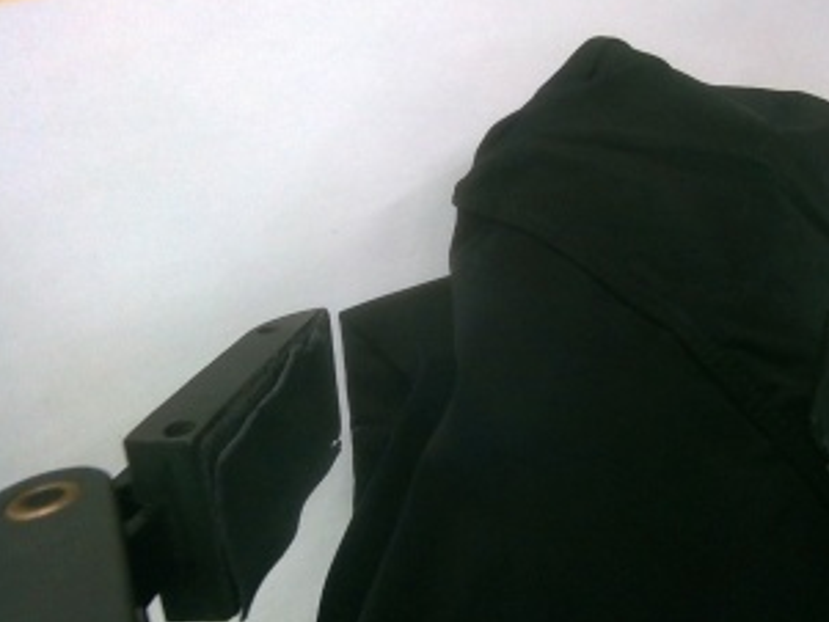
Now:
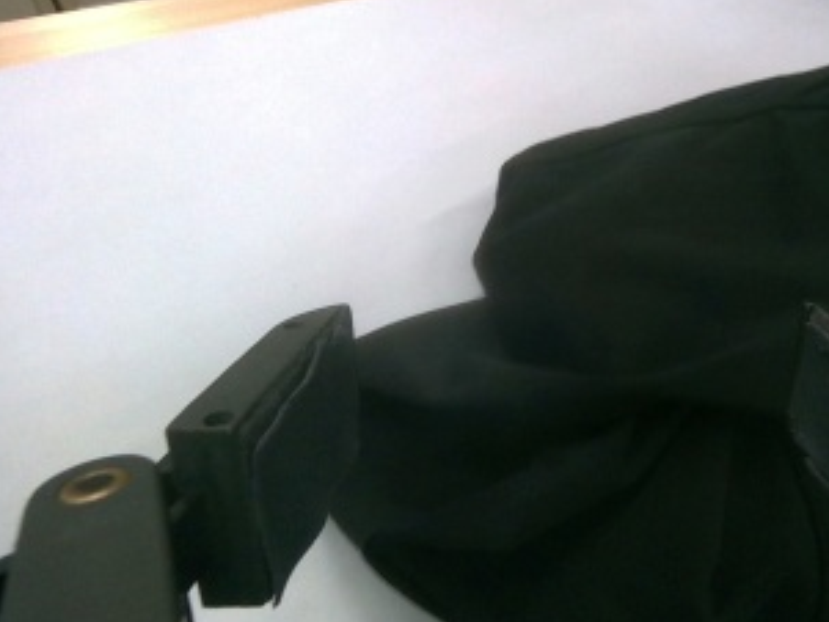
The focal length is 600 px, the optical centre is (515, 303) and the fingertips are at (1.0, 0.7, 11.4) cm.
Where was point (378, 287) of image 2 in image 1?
[394, 240]
